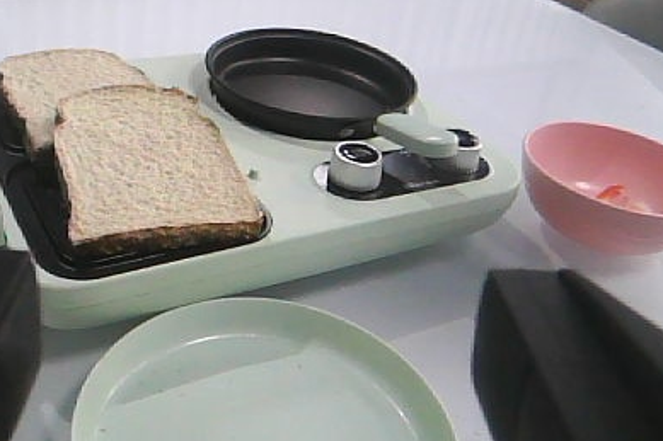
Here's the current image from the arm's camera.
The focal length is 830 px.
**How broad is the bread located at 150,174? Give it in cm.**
Just about 10.3 cm.

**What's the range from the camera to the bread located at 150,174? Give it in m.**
It's 0.483 m away.

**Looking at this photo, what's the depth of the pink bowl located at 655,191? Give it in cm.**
Around 64.1 cm.

